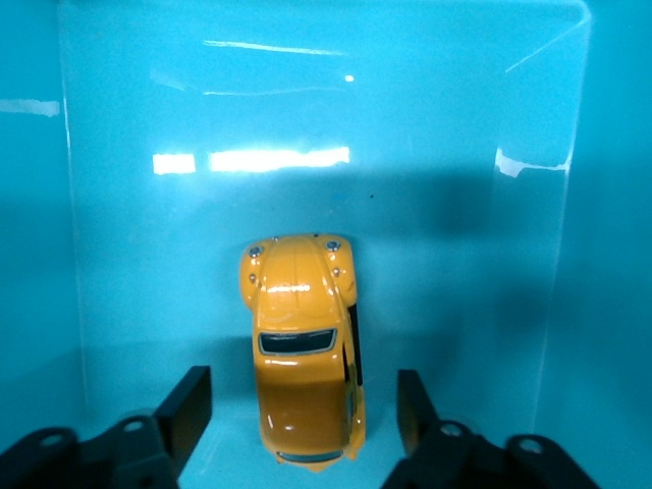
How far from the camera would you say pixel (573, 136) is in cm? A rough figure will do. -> 17 cm.
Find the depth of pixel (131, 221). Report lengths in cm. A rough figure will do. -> 18 cm.
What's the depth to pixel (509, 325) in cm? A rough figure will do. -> 18 cm.
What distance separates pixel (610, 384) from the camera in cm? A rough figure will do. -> 15 cm.
